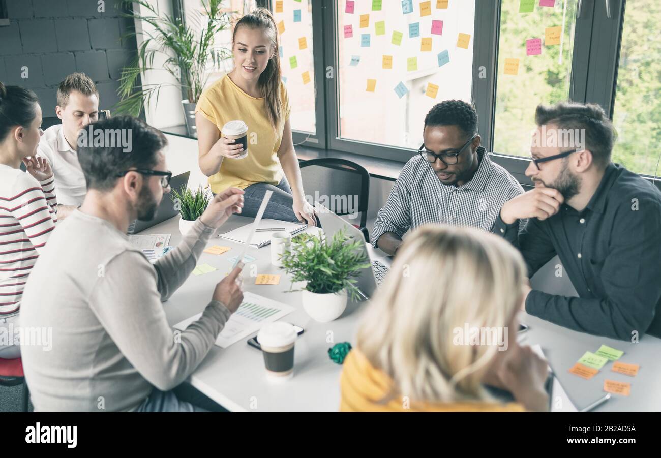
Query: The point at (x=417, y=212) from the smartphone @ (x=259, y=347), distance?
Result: 0.86m
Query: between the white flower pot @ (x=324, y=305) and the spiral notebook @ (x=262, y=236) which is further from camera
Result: the spiral notebook
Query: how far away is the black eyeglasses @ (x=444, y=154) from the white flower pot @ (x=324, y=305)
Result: 0.65m
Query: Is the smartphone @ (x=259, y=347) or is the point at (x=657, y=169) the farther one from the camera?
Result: the point at (x=657, y=169)
